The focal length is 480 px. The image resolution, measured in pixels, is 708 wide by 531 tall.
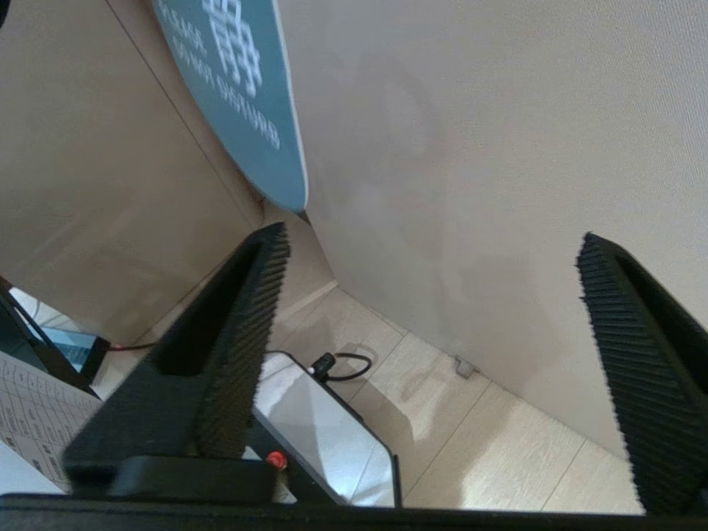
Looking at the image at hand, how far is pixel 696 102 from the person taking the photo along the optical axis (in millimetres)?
232

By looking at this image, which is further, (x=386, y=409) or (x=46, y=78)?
(x=386, y=409)

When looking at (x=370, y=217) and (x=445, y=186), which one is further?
(x=370, y=217)

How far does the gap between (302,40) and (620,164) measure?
0.941ft

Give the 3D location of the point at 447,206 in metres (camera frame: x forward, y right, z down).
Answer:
(0.487, 0.096, -0.061)

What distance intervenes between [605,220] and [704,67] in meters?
0.14

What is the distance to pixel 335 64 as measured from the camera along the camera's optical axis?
1.386 ft

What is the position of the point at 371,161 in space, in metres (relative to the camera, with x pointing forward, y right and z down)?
(0.520, 0.019, -0.113)

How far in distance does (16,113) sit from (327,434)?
613mm

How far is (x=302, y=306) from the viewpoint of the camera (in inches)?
39.90

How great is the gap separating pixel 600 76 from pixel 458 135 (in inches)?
5.40

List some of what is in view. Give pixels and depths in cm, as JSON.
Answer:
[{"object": "tiled floor", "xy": [476, 442], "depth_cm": 79.5}]

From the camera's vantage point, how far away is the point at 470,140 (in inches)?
14.99

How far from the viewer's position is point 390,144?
1.529 feet

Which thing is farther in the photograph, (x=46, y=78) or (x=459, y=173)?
(x=46, y=78)

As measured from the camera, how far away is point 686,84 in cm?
22.9

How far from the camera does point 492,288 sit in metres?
0.57

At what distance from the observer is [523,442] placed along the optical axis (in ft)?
2.53
